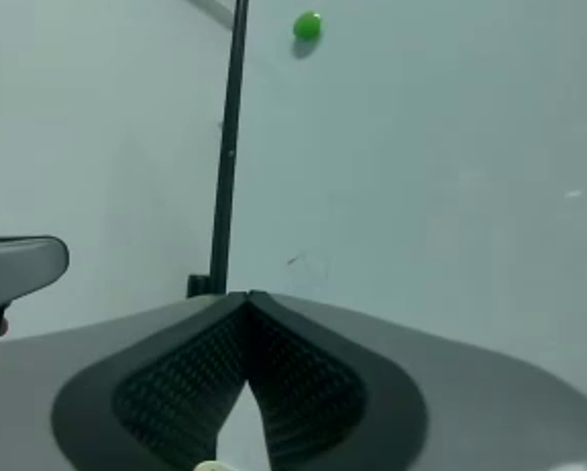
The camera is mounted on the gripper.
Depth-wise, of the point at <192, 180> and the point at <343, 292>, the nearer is the point at <343, 292>.
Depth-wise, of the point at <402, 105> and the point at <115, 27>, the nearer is the point at <402, 105>.
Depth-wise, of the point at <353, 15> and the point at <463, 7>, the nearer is the point at <463, 7>.
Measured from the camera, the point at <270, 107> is 25.4 centimeters away.
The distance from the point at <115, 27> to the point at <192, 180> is 56.7 centimeters.
